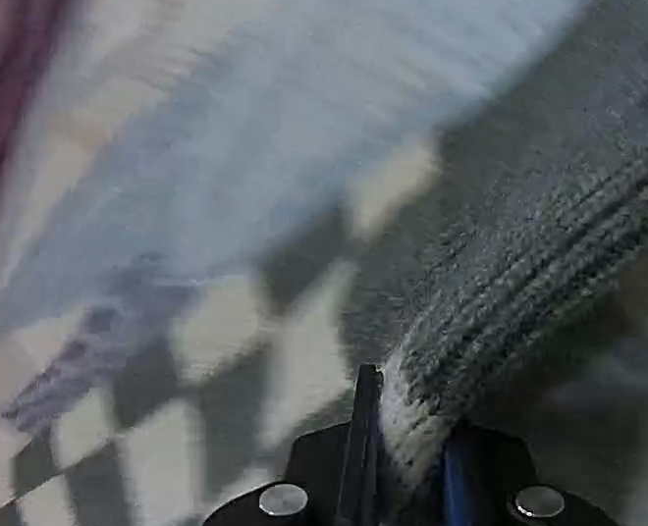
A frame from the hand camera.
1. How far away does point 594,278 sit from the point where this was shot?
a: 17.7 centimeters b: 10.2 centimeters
b
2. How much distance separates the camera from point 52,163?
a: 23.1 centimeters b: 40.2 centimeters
b
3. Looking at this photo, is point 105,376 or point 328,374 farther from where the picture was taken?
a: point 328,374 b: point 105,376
b
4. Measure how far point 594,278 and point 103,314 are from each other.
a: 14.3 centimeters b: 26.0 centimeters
b
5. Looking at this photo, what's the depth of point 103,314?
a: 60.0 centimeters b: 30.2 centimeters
b
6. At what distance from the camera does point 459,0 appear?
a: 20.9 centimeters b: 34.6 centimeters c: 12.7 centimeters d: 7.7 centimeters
a
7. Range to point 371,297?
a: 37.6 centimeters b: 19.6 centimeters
b
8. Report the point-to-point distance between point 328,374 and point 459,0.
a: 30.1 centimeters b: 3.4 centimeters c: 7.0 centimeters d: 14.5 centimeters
d
